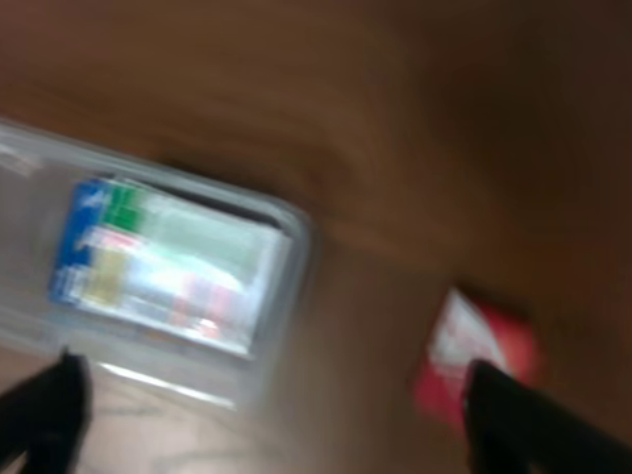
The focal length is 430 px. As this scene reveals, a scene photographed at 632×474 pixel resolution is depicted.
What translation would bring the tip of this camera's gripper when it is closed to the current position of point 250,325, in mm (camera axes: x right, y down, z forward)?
(-46, 40, 260)

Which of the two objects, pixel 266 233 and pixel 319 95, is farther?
pixel 319 95

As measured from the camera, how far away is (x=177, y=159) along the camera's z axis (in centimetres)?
35.5

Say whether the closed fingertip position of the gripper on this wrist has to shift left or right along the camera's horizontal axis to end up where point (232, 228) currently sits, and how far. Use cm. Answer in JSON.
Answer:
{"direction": "left", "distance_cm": 5.6}

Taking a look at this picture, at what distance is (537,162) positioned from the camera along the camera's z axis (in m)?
0.369

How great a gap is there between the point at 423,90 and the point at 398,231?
12.0 cm

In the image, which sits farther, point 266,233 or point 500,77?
point 500,77

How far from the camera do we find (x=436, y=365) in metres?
0.342

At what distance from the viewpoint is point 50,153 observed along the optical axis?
35.0 cm

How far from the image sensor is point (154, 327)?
33.6cm

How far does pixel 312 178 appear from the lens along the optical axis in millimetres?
361

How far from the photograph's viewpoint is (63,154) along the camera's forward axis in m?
0.350

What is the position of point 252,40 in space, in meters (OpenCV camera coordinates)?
(-0.055, -0.168, 0.358)

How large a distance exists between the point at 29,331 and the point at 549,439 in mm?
404

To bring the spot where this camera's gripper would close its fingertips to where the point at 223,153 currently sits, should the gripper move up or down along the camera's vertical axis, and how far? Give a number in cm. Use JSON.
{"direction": "up", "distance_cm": 10.5}

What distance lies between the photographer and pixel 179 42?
1.166 ft

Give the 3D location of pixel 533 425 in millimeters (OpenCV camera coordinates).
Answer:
(35, 31, 73)

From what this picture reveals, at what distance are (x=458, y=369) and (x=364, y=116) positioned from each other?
0.214m

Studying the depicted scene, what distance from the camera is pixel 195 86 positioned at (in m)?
0.356

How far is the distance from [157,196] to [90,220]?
60 millimetres

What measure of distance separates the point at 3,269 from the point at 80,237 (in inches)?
3.84

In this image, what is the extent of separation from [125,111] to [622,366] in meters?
0.465

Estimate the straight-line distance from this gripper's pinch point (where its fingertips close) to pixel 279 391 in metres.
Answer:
0.283

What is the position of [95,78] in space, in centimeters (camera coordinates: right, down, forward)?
(-19.1, -13.8, 35.2)
